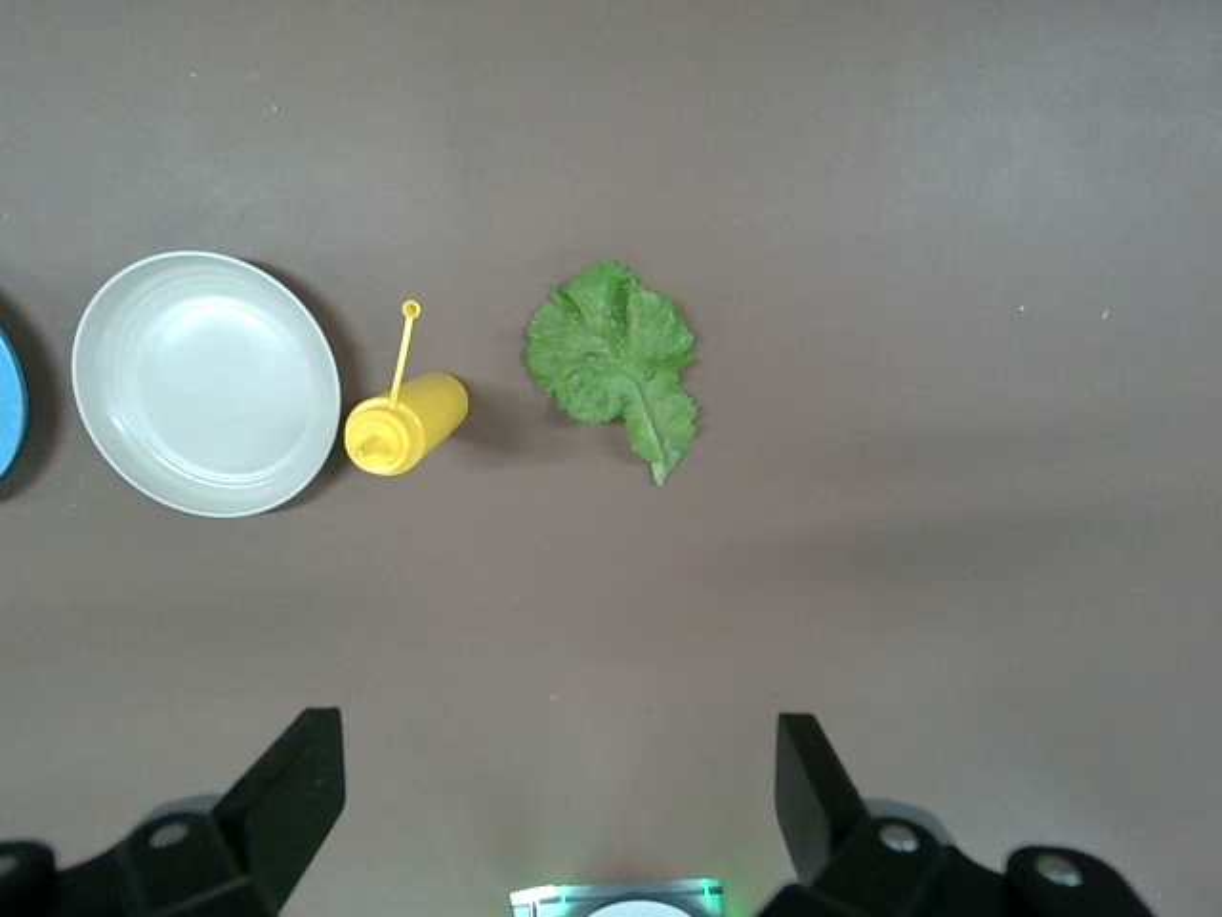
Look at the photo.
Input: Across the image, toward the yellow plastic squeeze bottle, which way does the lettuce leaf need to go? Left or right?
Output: left
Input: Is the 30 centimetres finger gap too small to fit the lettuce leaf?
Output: no
